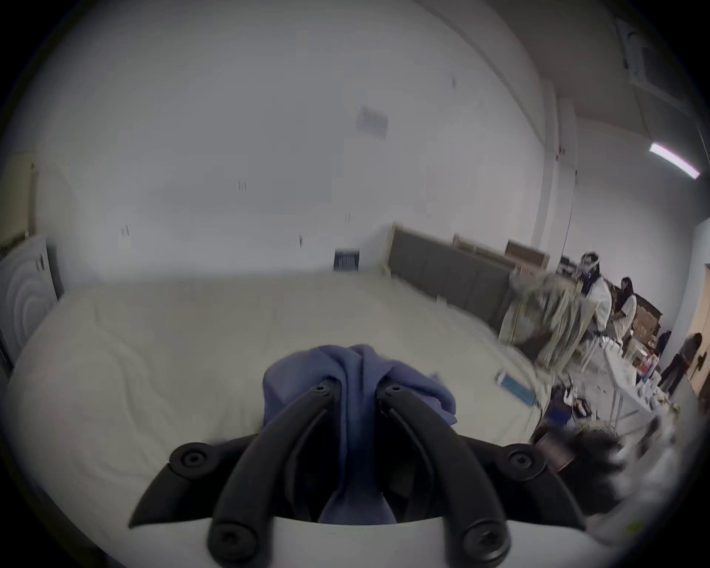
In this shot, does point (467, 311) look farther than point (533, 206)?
No

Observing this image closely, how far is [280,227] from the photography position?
3.381ft

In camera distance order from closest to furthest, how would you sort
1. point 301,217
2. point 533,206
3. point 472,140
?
point 301,217 < point 472,140 < point 533,206

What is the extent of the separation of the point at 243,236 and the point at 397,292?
83.0 centimetres

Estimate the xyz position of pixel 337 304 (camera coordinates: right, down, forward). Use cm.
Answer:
(-7.3, 7.9, 84.8)

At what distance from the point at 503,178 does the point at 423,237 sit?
6.145ft

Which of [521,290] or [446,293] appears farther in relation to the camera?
[446,293]

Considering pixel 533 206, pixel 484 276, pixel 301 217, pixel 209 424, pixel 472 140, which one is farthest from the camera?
pixel 533 206

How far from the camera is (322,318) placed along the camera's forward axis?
72.5 cm

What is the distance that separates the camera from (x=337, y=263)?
50.91 inches

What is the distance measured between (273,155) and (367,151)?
21.30 inches

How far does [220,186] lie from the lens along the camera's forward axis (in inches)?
31.18

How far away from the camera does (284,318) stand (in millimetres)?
681

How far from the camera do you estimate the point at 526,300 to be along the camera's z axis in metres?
0.60

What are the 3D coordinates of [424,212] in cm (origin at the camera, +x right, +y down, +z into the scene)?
(52.6, -55.0, 148.8)

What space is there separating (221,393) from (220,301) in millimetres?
433

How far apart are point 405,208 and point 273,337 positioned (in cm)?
121.2

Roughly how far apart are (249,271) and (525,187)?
367.5 cm

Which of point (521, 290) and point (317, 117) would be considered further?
point (317, 117)

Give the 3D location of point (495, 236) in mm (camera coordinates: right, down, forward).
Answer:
(1764, -614, 2241)

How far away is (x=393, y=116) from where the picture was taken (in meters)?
1.04

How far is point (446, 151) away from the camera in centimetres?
135.2

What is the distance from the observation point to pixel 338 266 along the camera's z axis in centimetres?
130.7
